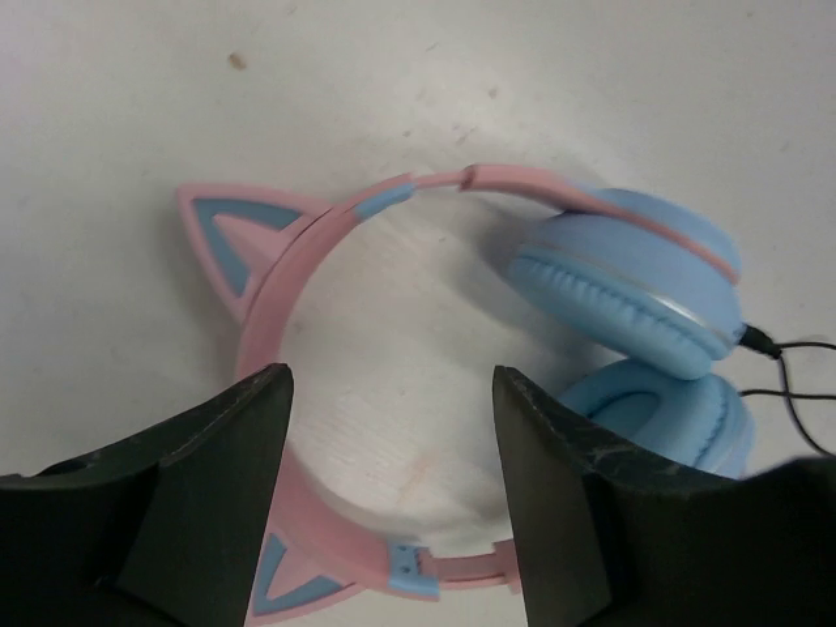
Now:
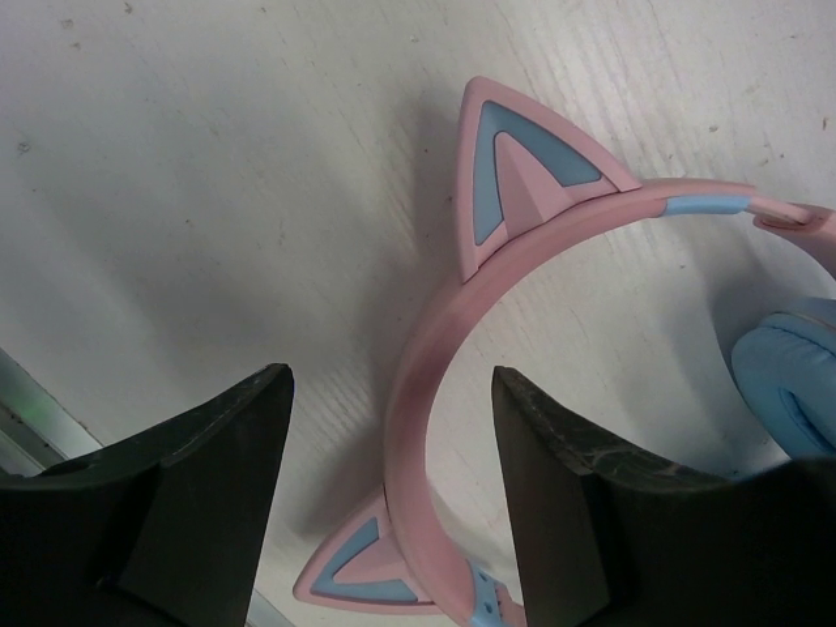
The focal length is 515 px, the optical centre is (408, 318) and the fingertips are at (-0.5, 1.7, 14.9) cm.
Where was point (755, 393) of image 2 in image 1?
[550, 309]
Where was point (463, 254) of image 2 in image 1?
[229, 308]
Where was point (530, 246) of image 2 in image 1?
[275, 281]
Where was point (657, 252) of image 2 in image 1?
[415, 237]
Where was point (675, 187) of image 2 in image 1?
[357, 197]
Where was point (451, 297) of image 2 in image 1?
[239, 340]
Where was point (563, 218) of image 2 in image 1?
[288, 253]
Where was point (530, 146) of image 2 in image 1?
[240, 215]
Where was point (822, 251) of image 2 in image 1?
[512, 190]
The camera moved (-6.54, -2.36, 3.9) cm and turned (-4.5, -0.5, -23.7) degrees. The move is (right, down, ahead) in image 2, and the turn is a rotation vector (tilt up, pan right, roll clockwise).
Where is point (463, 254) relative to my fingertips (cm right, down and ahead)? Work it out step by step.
Match in image 1: (229, 308)
Lens distortion: small
Corrected for the turn = (229, 308) rotated by (4.5, 0.5, 23.7) degrees = (260, 198)
Parallax in x = 260 - 463 = -203 px
Pixels from centre = 260 - 408 = -148 px
Depth = (focal length · move right - pixels from centre · move ahead) / parallax = (515 · (-6.54) - (-148) · 3.9) / (-203) = (-3368.1 - (-577.2)) / (-203) = -2790.9 / (-203) = 13.7 cm
Right of the camera = (x - centre x) · depth / focal length = (463 - 408) · 13.7 / 515 = 1.5 cm
Down from the camera = (y - centre y) · depth / focal length = (254 - 318) · 13.7 / 515 = -1.7 cm
Offset = (right, down, depth) - fingertips = (1.5, -1.7, 13.7) - (-0.5, 1.7, 14.9) = (2.0, -3.4, -1.2) cm
If I closed now, would that point be between the fingertips? no
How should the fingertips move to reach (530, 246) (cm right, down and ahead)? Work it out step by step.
Match in image 1: (275, 281)
Lens distortion: small
Corrected for the turn = (275, 281) rotated by (4.5, 0.5, 23.7) degrees = (313, 191)
Parallax in x = 313 - 530 = -217 px
Pixels from centre = 313 - 408 = -95 px
Depth = (focal length · move right - pixels from centre · move ahead) / parallax = (515 · (-6.54) - (-95) · 3.9) / (-217) = (-3368.1 - (-370.5)) / (-217) = -2997.6 / (-217) = 13.8 cm
Right of the camera = (x - centre x) · depth / focal length = (530 - 408) · 13.8 / 515 = 3.3 cm
Down from the camera = (y - centre y) · depth / focal length = (246 - 318) · 13.8 / 515 = -1.9 cm
Offset = (right, down, depth) - fingertips = (3.3, -1.9, 13.8) - (-0.5, 1.7, 14.9) = (3.8, -3.6, -1.1) cm
If I closed now, would that point be between the fingertips? no
